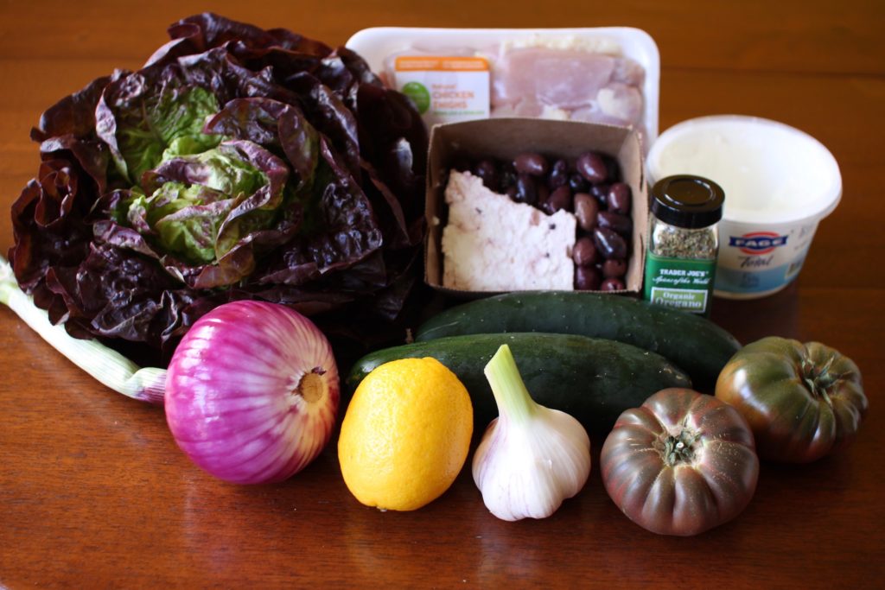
From the camera, how far is the cucumber near (547, 372)? No need to be exact.
64 cm
Looking from the camera, how much further away is the cardboard box near (543, 143) than the red onion near (252, 393)? No need to be exact.
18 cm
distance from camera to the surface at (352, 440)? No need to be exact.
60 cm
Compute the depth of the white styrofoam tray in camera coordinates. No need to be exact.
82 cm
So how far away from us is the white yogurt tub in this picture? No need to be exact.
75 cm
